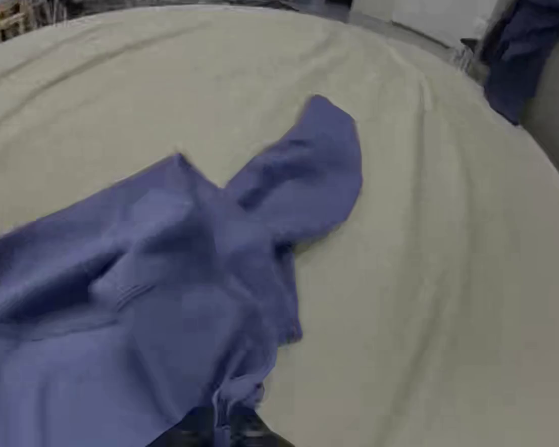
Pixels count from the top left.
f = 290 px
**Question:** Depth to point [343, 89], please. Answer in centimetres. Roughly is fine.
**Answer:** It's about 34 cm away.

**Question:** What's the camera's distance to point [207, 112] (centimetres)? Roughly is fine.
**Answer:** Maybe 25 cm.

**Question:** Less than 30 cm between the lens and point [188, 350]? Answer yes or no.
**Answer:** yes

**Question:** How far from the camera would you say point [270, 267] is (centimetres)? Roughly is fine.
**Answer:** Around 20 cm.

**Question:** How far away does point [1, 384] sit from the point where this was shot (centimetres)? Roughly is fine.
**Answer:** Around 11 cm.

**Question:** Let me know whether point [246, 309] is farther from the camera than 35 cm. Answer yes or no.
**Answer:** no

